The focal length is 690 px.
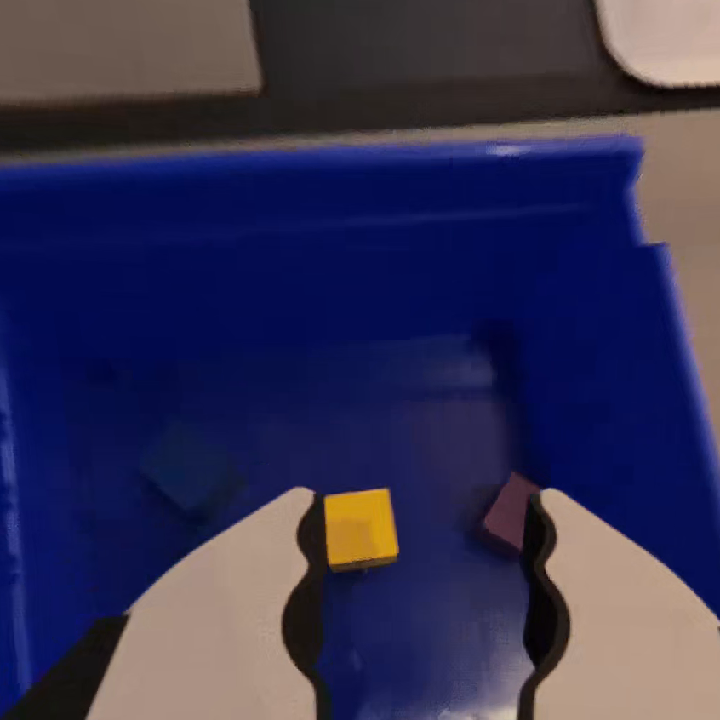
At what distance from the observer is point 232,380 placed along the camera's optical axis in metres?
0.29

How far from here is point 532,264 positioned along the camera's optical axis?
26.3cm

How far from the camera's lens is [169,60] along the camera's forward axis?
14.01 inches

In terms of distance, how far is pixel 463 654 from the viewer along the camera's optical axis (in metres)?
0.25

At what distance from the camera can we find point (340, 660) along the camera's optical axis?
24.6cm

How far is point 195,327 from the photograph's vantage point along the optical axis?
0.27 m

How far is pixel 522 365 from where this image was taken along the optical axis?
0.30m

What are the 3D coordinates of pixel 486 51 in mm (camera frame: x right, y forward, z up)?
(63, 365, 135)

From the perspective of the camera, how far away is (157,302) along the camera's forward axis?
25.8 cm

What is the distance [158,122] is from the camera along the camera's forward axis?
343mm
